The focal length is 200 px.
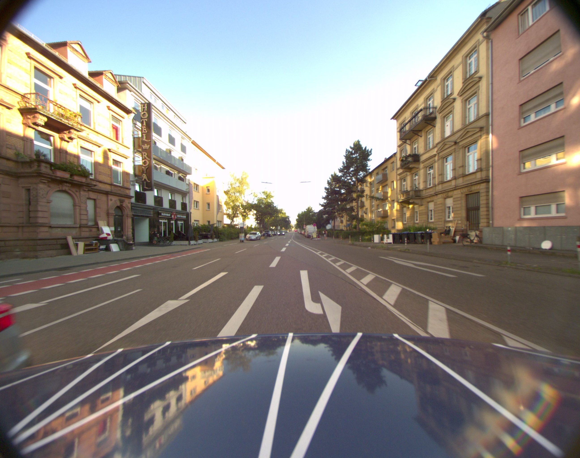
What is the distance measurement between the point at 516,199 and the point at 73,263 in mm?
26818

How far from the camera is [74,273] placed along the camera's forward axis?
369 inches

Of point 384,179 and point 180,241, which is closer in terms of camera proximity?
point 180,241

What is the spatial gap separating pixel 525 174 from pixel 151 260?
2383cm

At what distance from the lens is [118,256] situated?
1384 centimetres

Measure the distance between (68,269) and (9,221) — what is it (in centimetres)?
524

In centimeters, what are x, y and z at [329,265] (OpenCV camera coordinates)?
(176, 156, 934)

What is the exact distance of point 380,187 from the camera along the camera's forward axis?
33.6 meters

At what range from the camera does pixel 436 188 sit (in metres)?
20.3

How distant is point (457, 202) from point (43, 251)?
2934 centimetres

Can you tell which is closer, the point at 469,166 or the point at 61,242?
the point at 61,242

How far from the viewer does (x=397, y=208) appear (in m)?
28.0

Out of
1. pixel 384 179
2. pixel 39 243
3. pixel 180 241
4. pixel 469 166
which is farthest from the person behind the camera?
pixel 384 179

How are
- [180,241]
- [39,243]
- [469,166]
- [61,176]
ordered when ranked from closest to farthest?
[39,243], [61,176], [469,166], [180,241]

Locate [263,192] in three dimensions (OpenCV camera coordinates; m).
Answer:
(-5.58, -7.86, 41.00)

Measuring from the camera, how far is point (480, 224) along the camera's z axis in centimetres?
1559

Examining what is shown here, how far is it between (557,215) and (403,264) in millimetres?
9765

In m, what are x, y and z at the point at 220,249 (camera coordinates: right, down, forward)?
(-6.65, 1.70, 19.24)

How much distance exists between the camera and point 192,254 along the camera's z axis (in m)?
15.8

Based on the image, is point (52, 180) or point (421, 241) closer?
point (52, 180)

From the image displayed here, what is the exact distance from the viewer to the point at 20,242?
11.6 meters

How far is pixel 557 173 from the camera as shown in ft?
35.9

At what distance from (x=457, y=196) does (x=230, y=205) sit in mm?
34730
